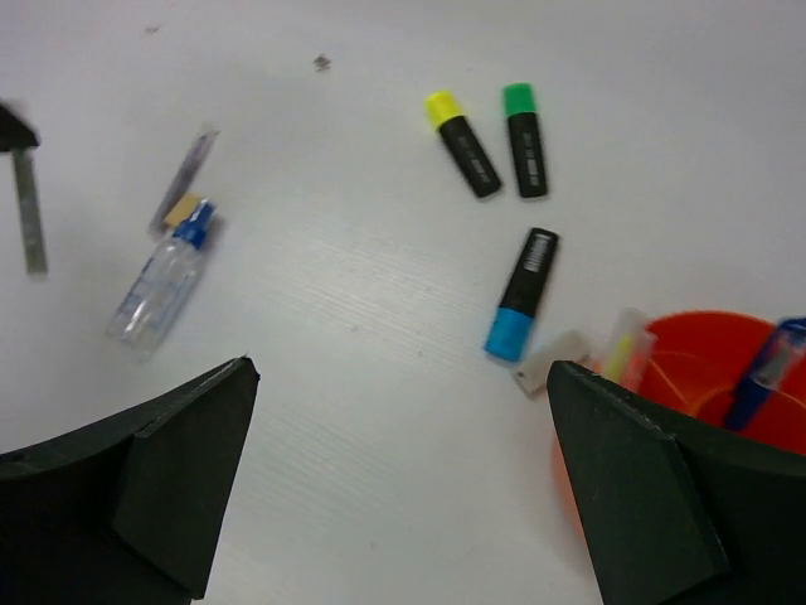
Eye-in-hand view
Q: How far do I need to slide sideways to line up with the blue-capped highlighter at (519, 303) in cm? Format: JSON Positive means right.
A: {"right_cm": 8.4}
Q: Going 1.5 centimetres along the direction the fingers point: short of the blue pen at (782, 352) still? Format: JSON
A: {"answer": true}
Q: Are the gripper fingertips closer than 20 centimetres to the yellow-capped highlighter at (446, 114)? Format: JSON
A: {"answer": false}
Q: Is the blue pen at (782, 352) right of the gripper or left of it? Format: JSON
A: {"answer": "right"}
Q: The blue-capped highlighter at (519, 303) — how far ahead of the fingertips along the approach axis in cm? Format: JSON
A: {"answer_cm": 14.8}
